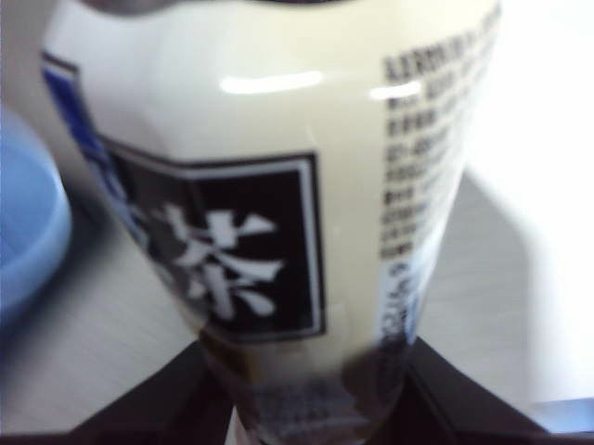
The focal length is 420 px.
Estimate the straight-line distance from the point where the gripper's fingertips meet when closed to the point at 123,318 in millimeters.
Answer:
227

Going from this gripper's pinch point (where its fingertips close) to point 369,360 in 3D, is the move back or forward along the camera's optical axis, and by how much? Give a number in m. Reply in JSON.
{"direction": "back", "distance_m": 0.051}

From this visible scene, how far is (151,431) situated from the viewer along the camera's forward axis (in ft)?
0.220

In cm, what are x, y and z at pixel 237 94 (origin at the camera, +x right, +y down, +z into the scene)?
(-0.7, -1.4, 4.5)

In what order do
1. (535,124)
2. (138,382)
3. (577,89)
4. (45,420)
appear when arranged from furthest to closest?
1. (535,124)
2. (577,89)
3. (138,382)
4. (45,420)

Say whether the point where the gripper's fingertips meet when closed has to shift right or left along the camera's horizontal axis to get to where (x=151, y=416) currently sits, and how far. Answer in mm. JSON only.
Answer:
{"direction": "left", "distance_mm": 27}

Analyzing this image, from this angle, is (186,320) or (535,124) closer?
(186,320)

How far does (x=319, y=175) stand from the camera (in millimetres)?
49

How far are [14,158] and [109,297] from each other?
129 millimetres

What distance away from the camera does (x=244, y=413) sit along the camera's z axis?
83 mm

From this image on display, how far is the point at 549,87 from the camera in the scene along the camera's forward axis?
1.700ft

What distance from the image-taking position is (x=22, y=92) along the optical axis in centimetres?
30.8

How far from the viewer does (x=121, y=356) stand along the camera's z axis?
294mm

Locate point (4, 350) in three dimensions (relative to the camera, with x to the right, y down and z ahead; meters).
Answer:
(-0.184, 0.080, 0.257)

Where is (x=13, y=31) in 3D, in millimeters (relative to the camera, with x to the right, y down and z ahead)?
(-218, -142, 312)

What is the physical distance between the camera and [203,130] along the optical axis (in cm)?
4.6

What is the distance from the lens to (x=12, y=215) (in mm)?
225

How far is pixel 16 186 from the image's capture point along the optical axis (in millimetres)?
215

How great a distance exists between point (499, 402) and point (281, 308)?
0.147ft

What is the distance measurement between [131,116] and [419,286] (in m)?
0.050

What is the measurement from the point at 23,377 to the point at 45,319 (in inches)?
1.45

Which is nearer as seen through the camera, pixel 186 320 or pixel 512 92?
pixel 186 320

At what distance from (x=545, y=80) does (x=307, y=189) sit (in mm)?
575

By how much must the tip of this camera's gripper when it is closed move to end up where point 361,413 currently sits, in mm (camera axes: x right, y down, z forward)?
(10, 8, -42)

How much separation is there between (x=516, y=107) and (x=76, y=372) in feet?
1.849

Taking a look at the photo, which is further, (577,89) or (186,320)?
(577,89)

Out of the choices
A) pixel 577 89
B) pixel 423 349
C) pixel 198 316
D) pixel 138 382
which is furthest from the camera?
pixel 577 89
